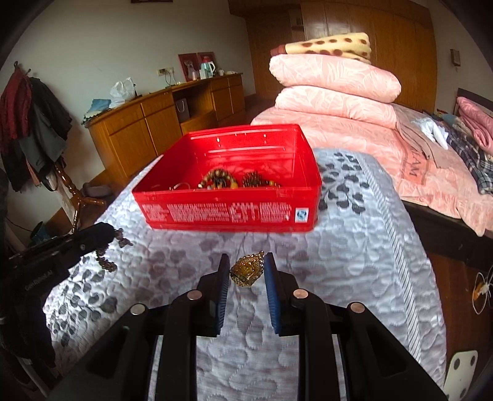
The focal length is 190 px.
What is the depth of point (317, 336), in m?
0.049
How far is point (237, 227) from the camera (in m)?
0.239
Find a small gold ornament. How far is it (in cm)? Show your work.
Position in the image: (245, 272)
Endpoints: (239, 258), (259, 277)
Size in the image = √((259 − 239)² + (277 − 258)²) = 28 px
True size ≈ 1.8 cm
Depth = focal length × true size ÷ size in the image = 190 × 1.8 ÷ 28 = 12.2 cm
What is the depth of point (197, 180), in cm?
35.8
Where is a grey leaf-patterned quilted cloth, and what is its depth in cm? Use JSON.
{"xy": [363, 252], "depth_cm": 19.2}
